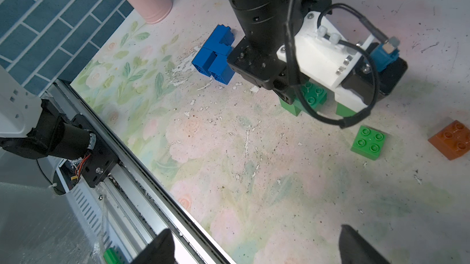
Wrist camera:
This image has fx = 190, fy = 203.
<question>Which side edge of the image does the square green brick at pixel (367,145) fail to be nearer to than the orange square brick at pixel (455,139), right or left?</question>
<answer>right</answer>
<question>If an object sitting exactly at the photo's centre swapped places with the square green brick at pixel (367,145), which way would the square green brick at pixel (367,145) move, right or left?</question>
<answer>left</answer>
